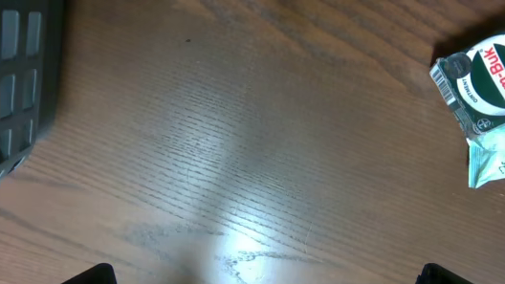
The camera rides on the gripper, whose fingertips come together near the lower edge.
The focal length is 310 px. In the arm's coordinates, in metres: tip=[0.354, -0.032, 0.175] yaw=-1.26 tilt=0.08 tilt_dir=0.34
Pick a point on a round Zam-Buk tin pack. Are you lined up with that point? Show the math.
Round Zam-Buk tin pack: at (500, 81)
Where the gripper would land: (263, 133)
Error right in the image ≈ 0.165 m
Error up in the image ≈ 0.049 m
Image right, in the arm's axes = (cos(yaw), sin(yaw)) = (cos(-1.26), sin(-1.26)) = (0.306, -0.952)
Image up, in the arm's axes = (-sin(yaw), cos(yaw)) = (0.952, 0.306)
Move = error right × image right + error up × image up = 0.165 × (0.306, -0.952) + 0.049 × (0.952, 0.306) = (0.097, -0.142) m
New position = tip + move = (0.354, -0.032) + (0.097, -0.142) = (0.451, -0.174) m
Distance to move = √(0.097² + (-0.142)²) = 0.172 m
Lined up (within 0.02 m)? 0.172 ≥ 0.02, so no
